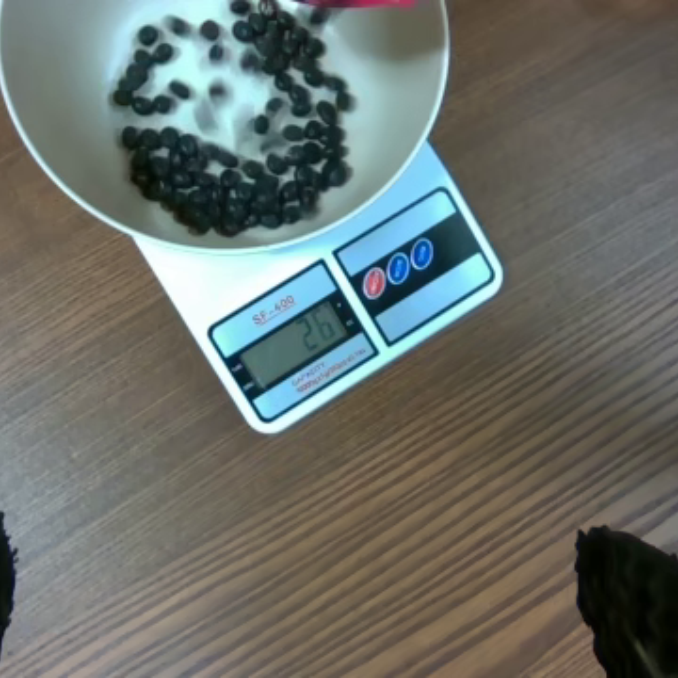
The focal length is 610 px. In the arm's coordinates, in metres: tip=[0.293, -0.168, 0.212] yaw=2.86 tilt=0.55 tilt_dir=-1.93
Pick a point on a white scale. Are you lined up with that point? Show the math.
White scale: pixel (311, 311)
Going straight down, the gripper lands at: (288, 444)
Offset right in the picture ~ 0.010 m
Offset up in the picture ~ 0.066 m
Picture right, in the arm's axes = (cos(yaw), sin(yaw)) = (cos(2.86), sin(2.86)) = (-0.961, 0.278)
Picture up, in the arm's axes = (-sin(yaw), cos(yaw)) = (-0.278, -0.961)
Move = offset right * picture right + offset up * picture up = 0.010 * (-0.961, 0.278) + 0.066 * (-0.278, -0.961) = (-0.028, -0.061) m
Target = tip + move = (0.293, -0.168) + (-0.028, -0.061) = (0.265, -0.229) m
Length of the move = sqrt((-0.028)**2 + (-0.061)**2) = 0.067 m
Lined up (within 0.02 m)? 0.067 >= 0.02, so no
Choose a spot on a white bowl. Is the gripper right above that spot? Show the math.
White bowl: pixel (64, 38)
Going straight down, the gripper lands at: (288, 444)
Offset right in the picture ~ -0.097 m
Offset up in the picture ~ 0.173 m
Picture right, in the arm's axes = (cos(yaw), sin(yaw)) = (cos(2.86), sin(2.86)) = (-0.961, 0.278)
Picture up, in the arm's axes = (-sin(yaw), cos(yaw)) = (-0.278, -0.961)
Move = offset right * picture right + offset up * picture up = -0.097 * (-0.961, 0.278) + 0.173 * (-0.278, -0.961) = (0.045, -0.193) m
Target = tip + move = (0.293, -0.168) + (0.045, -0.193) = (0.338, -0.361) m
Length of the move = sqrt(0.045**2 + (-0.193)**2) = 0.198 m
Lined up (within 0.02 m)? 0.198 >= 0.02, so no
